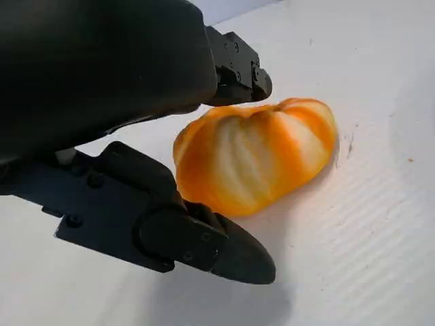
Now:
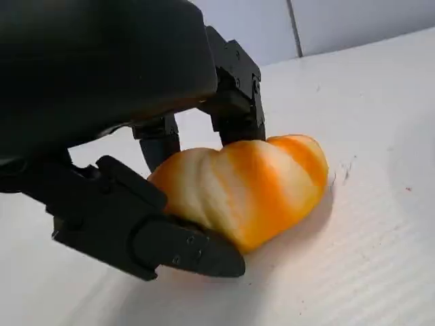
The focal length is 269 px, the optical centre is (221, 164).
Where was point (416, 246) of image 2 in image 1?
[419, 220]
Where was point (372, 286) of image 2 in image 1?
[382, 260]
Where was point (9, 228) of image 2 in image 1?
[28, 223]
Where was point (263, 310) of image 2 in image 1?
[289, 288]
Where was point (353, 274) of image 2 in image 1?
[365, 250]
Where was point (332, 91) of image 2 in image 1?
[326, 45]
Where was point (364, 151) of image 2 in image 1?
[366, 119]
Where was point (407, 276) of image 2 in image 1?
[412, 249]
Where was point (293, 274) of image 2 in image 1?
[311, 253]
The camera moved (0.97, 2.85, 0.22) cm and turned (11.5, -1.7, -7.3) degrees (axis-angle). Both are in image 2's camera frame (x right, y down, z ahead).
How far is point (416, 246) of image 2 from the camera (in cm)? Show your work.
In image 1: (419, 220)
Lens distortion: small
Corrected for the turn = (419, 220) rotated by (-11.5, 1.7, 7.3) degrees = (434, 310)
Parallax in y = 310 - 246 = 64 px
Pixels from centre = 310 - 164 = 146 px
Depth = (focal length * move down - pixels from centre * move ahead) / parallax = (269 * 2.85 - 146 * 0.22) / 64 = (766.65 - 32.12) / 64 = 734.53 / 64 = 11.5 cm
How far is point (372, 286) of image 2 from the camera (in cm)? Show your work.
In image 1: (382, 260)
Lens distortion: small
Corrected for the turn = (382, 260) rotated by (-11.5, 1.7, 7.3) degrees = (393, 353)
Parallax in y = 353 - 286 = 67 px
Pixels from centre = 353 - 164 = 189 px
Depth = (focal length * move down - pixels from centre * move ahead) / parallax = (269 * 2.85 - 189 * 0.22) / 67 = (766.65 - 41.58) / 67 = 725.07 / 67 = 10.8 cm
